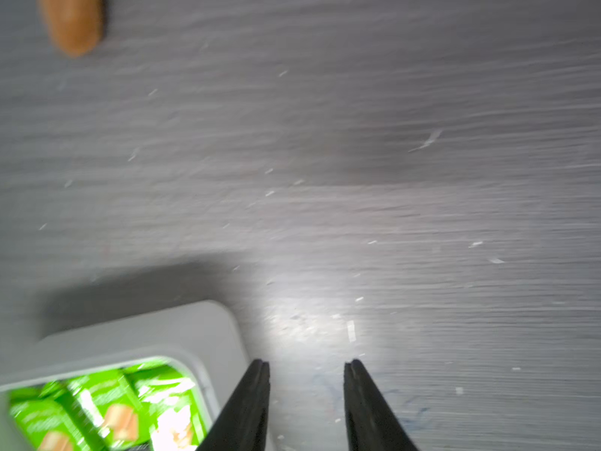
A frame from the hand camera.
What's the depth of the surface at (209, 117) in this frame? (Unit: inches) 6.9 in
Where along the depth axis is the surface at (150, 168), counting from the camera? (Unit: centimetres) 19.0 cm
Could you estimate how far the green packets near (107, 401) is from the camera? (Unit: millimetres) 187 mm
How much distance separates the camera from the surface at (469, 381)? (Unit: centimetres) 18.2 cm
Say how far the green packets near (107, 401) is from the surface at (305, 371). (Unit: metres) 0.141 m
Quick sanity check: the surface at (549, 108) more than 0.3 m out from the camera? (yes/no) no
